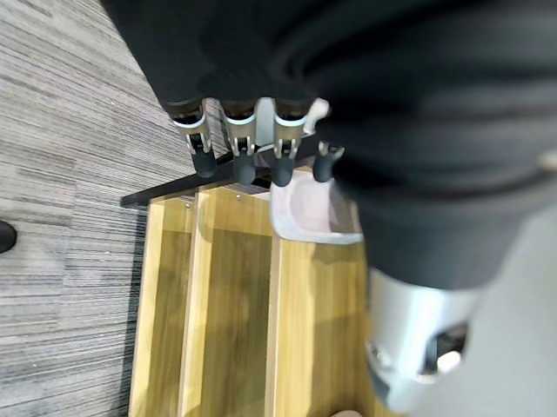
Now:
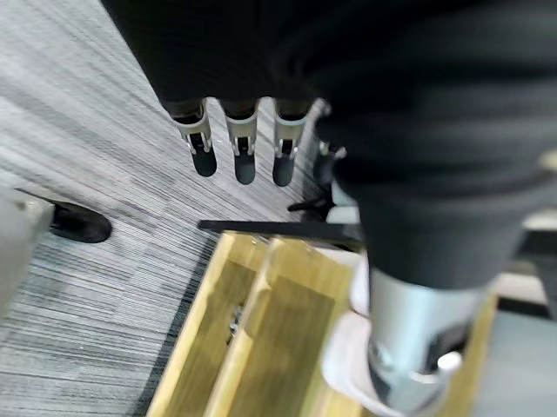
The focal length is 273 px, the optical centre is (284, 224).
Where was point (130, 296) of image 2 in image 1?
[69, 298]
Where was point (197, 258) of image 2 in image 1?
[132, 238]
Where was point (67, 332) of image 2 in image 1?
[10, 355]
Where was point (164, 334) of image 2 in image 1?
[125, 323]
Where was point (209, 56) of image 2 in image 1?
on the gripper
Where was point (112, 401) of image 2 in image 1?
[92, 403]
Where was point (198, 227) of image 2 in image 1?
[122, 205]
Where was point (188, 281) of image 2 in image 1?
[131, 264]
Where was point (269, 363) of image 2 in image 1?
[232, 314]
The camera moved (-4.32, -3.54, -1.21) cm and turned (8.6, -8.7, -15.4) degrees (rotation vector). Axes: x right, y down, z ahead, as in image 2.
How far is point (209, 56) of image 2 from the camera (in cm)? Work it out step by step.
Same point in image 1: it moves with the camera, so can't triangulate
Depth ≈ 7.2 cm
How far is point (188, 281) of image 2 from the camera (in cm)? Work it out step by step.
Same point in image 1: (131, 264)
Lens distortion: small
Corrected for the turn = (131, 264) rotated by (-8.6, 8.7, 15.4) degrees = (169, 267)
Parallax in x = 169 - 188 = -19 px
Pixels from centre = 169 - 284 = -115 px
Depth = (focal length · move right - pixels from centre · move ahead) / parallax = (273 · (-4.32) - (-115) · (-1.21)) / (-19) = (-1179.36 - 139.15) / (-19) = -1318.51 / (-19) = 69.4 cm
